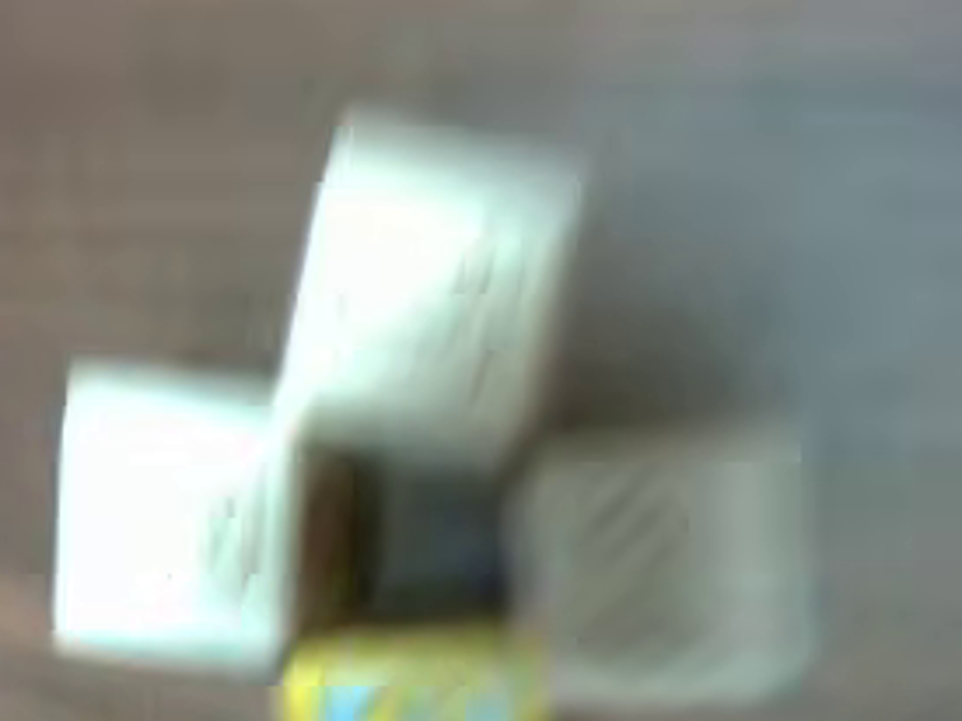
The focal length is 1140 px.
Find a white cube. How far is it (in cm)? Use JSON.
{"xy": [449, 204], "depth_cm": 13.0}
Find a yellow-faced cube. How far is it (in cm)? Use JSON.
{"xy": [418, 701], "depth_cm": 13.5}
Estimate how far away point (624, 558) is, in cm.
13.2
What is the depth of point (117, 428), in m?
0.135
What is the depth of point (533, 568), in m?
0.133
